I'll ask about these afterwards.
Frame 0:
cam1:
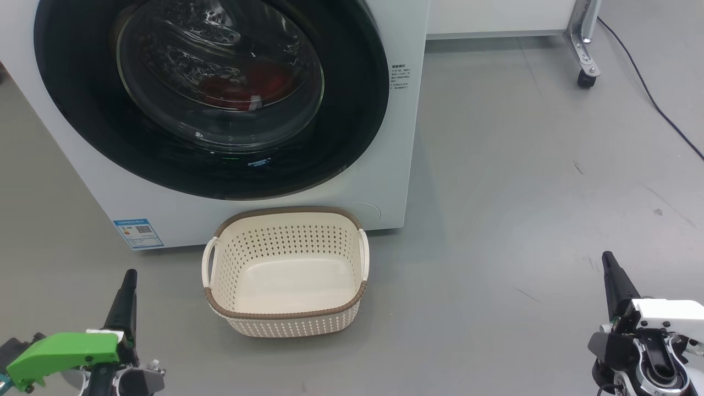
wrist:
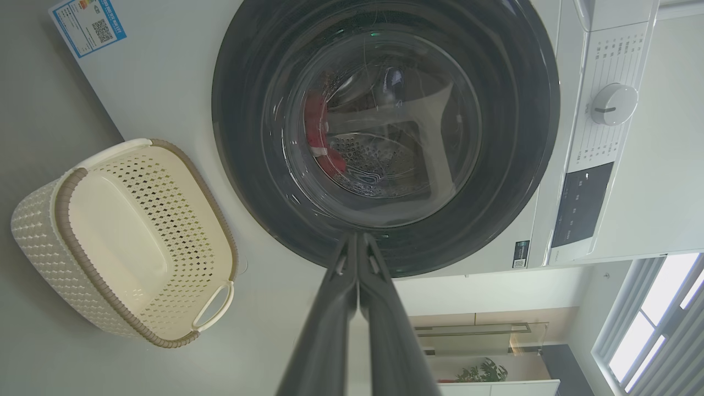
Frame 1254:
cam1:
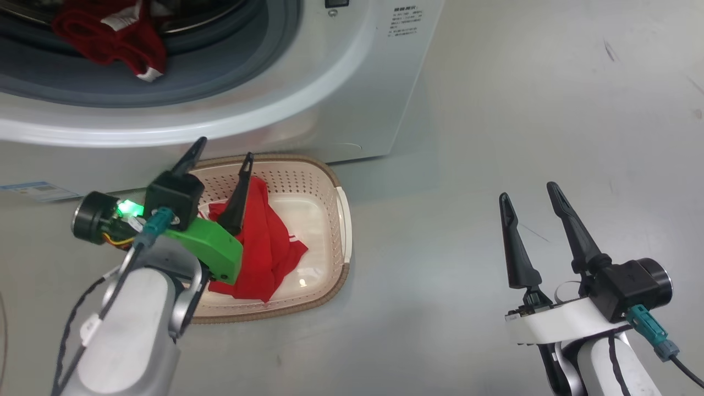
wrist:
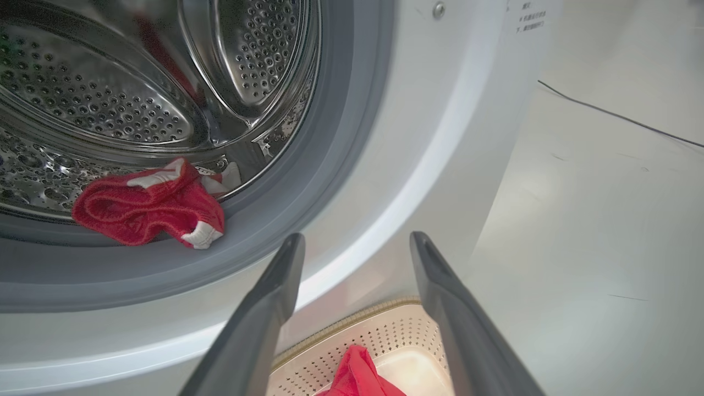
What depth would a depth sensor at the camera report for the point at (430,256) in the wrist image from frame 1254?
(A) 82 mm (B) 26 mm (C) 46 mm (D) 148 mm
A
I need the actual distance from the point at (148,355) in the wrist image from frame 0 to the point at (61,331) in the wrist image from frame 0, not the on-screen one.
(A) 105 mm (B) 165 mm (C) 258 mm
B
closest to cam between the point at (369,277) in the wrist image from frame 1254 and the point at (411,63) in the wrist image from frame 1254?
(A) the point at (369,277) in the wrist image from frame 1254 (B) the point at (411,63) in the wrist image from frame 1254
B
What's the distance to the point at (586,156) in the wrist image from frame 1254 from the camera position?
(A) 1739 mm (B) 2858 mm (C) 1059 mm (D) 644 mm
D
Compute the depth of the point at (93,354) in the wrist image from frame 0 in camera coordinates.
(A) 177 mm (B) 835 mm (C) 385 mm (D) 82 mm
C
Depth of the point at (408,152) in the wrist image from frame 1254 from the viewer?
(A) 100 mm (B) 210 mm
B
